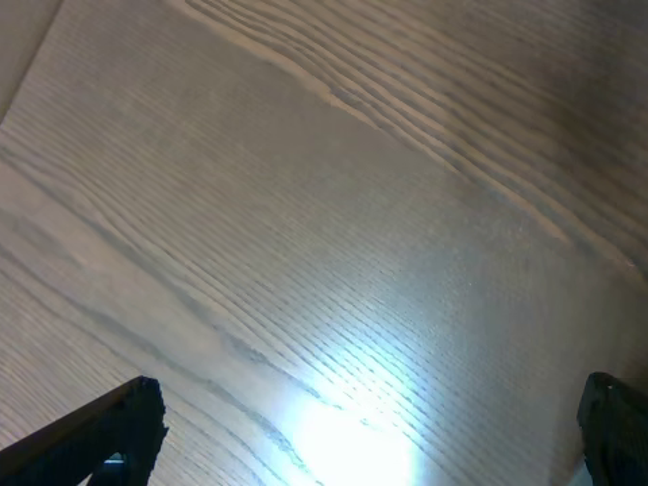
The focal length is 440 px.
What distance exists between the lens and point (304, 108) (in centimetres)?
33.0

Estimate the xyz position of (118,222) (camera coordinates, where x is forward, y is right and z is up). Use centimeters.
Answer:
(37.4, -16.8, 1.7)

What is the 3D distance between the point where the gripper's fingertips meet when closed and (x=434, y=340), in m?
0.22

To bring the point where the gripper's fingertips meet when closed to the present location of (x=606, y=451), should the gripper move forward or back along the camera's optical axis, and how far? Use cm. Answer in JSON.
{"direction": "back", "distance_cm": 2.1}

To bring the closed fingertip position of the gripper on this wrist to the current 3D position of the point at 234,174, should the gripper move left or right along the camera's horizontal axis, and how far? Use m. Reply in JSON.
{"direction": "left", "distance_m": 0.075}

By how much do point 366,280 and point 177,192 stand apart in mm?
167

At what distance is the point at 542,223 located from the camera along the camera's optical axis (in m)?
0.28

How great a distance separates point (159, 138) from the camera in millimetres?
363

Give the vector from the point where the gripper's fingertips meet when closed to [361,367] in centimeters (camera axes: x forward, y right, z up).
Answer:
(22.3, 2.0, -5.7)

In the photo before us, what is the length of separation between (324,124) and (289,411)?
216 mm

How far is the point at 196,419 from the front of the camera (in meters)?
0.35

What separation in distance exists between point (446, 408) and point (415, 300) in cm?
7.9

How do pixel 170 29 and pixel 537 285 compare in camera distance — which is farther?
pixel 170 29

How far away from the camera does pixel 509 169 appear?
11.41 inches

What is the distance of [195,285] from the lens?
0.35 m

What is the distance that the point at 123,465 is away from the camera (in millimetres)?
88

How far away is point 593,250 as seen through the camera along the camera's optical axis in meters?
0.28

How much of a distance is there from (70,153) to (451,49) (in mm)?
320

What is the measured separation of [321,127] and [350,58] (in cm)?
5.4

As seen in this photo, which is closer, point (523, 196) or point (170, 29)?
point (523, 196)

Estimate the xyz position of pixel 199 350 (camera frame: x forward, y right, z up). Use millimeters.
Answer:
(354, -97, -85)

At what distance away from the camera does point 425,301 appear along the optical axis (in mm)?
305

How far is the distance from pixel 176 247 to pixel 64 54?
0.20 m

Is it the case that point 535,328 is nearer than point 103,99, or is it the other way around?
point 535,328

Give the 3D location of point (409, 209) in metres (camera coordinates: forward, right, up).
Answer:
(0.308, 0.061, 0.023)
